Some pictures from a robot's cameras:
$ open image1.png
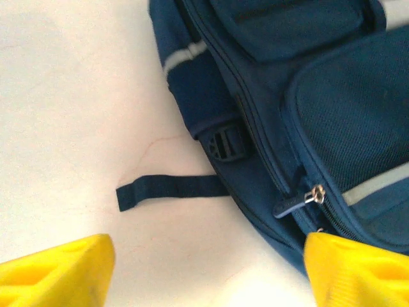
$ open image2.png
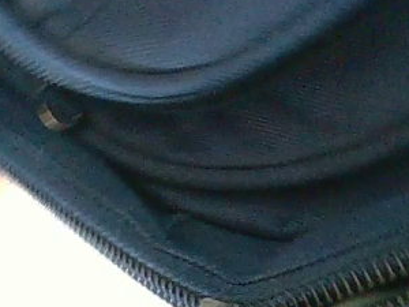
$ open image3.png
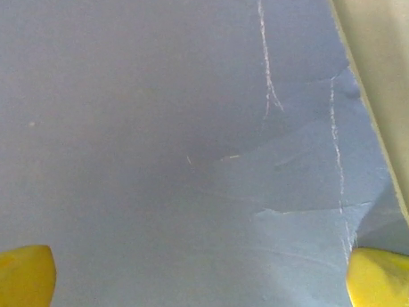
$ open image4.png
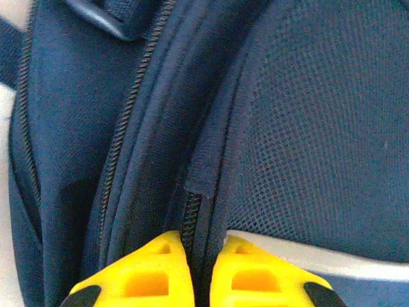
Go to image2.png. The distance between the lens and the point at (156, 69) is 131 millimetres.
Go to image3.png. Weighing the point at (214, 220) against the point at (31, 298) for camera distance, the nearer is the point at (31, 298).
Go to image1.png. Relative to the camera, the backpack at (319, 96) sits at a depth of 190 millimetres.
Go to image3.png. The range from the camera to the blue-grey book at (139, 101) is 102 millimetres.
